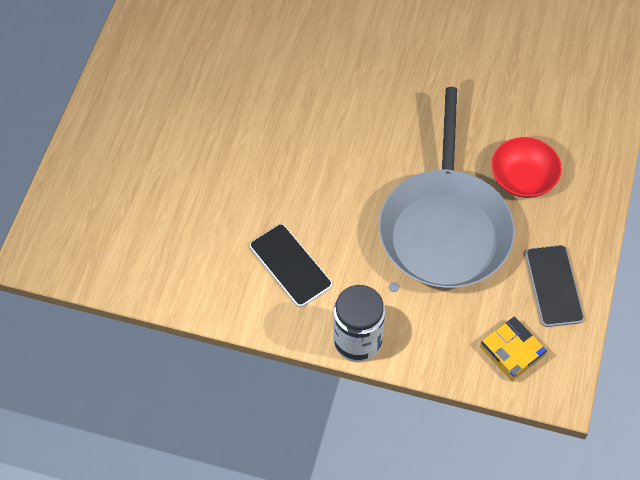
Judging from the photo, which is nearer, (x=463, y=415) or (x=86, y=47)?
(x=463, y=415)

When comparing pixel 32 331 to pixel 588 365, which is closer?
pixel 588 365

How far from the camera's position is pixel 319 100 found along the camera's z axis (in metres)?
2.35

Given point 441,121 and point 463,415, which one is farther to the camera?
point 463,415

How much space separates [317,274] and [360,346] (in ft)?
0.62

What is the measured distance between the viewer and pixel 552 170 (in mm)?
2252

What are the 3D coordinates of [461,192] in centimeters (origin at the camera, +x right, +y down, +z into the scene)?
(25.8, -8.7, 223.6)

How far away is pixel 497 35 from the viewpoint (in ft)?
7.96

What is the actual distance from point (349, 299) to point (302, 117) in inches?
18.89

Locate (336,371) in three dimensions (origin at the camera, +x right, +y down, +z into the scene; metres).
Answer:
(0.028, 0.224, 2.086)

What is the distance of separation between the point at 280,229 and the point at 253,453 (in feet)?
3.15

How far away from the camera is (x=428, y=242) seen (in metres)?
2.19

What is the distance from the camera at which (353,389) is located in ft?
10.08

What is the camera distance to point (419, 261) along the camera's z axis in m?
2.18

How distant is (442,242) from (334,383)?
973 mm

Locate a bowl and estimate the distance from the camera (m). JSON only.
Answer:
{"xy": [526, 167], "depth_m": 2.271}

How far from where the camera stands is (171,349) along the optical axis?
3.13 metres

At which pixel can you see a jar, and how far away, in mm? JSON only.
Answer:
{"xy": [358, 322], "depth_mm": 1974}

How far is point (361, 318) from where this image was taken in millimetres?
1977
